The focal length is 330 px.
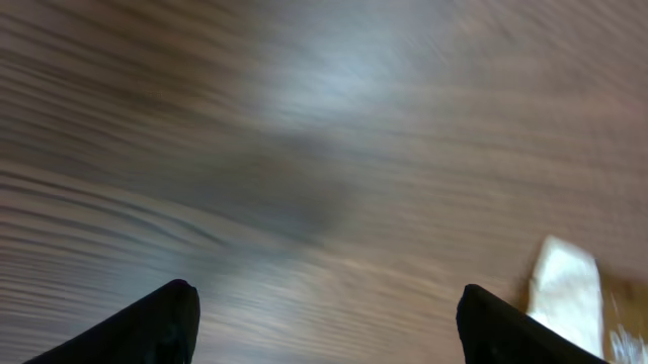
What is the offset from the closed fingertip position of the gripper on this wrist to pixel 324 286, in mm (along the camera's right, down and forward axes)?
(1, 21, 77)

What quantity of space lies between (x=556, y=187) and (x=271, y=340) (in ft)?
0.589

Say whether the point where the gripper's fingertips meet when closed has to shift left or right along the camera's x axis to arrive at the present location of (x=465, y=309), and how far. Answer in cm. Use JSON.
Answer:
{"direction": "right", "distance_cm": 4.0}

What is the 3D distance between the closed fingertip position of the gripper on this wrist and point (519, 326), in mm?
50

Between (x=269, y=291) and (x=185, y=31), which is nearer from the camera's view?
(x=185, y=31)

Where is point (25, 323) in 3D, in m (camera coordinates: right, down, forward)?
(-0.132, 0.062, 0.145)

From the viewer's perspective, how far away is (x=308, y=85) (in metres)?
0.136

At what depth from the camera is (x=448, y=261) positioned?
18.5cm

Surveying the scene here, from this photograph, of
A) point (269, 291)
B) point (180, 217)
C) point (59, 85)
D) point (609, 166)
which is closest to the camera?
point (59, 85)

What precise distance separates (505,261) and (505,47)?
0.121 m

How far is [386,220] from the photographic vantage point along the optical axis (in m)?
0.167

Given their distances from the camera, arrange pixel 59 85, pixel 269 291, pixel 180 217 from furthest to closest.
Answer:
pixel 269 291 > pixel 180 217 > pixel 59 85

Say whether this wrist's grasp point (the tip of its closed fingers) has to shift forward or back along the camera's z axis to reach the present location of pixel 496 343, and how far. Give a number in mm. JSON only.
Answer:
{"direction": "back", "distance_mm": 19}

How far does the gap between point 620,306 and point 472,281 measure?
122 mm

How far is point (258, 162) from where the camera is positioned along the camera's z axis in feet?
0.468

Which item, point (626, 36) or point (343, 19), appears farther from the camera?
point (626, 36)

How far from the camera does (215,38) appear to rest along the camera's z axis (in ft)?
0.404

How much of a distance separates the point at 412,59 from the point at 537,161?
93 millimetres

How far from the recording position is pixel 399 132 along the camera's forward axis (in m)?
0.152

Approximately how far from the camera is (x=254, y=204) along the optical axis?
14.9 cm

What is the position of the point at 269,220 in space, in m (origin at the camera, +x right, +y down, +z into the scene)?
(-0.026, 0.018, 0.153)

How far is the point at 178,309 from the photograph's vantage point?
8.7 centimetres

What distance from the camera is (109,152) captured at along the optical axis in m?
0.128

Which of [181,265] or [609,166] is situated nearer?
[181,265]

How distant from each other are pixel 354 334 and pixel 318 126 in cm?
12.2

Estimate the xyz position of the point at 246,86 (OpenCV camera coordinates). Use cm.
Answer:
(-3.1, -3.8, 13.1)

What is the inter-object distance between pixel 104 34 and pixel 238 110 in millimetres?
52
